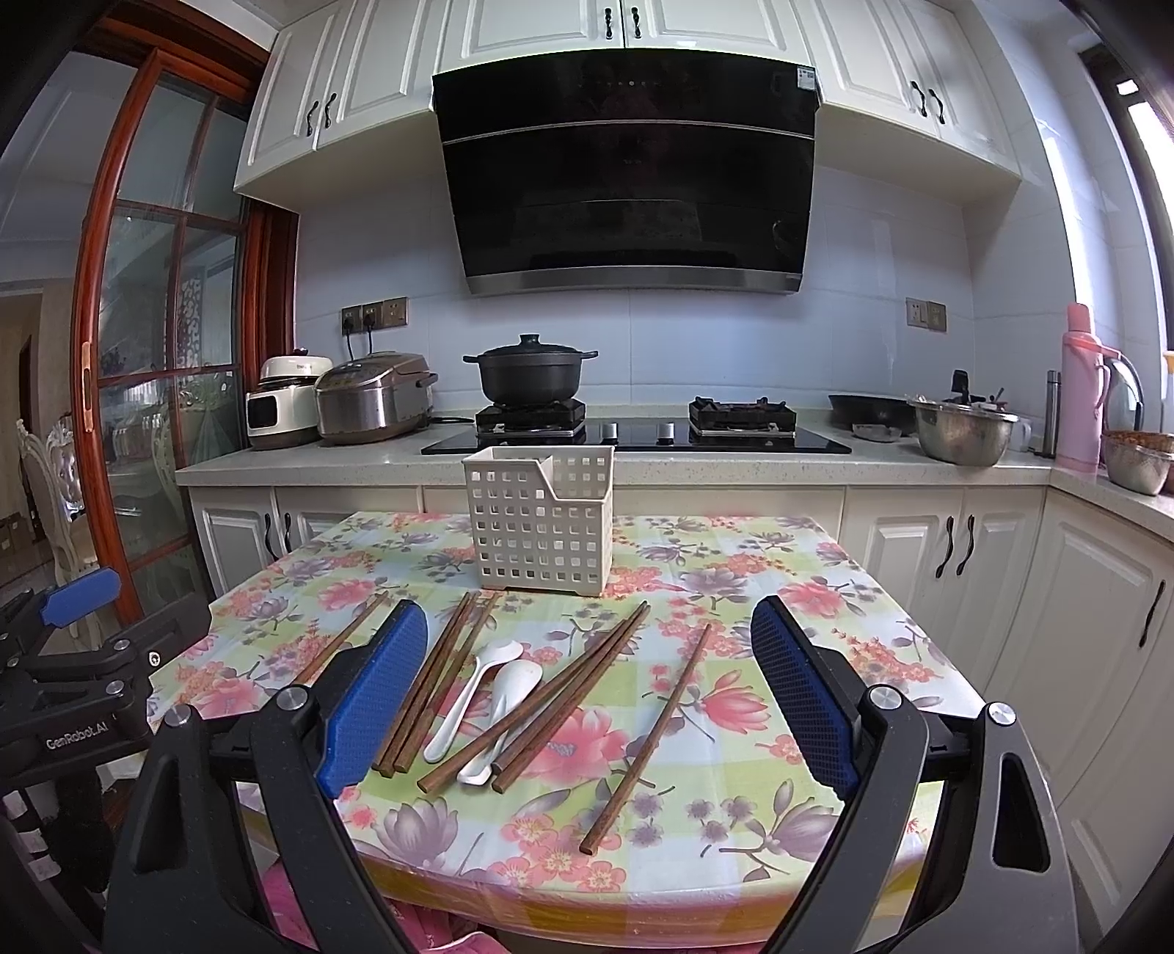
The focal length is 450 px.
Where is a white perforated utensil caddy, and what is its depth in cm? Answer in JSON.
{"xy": [540, 505], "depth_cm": 45.7}
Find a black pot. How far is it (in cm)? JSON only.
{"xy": [527, 372], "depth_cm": 91.0}
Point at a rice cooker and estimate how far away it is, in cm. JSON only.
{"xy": [283, 405], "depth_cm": 99.7}
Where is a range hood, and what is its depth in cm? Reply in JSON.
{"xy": [593, 166], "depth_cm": 89.0}
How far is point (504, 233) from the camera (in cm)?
102.4
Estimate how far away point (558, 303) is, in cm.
122.4
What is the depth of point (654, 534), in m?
0.657
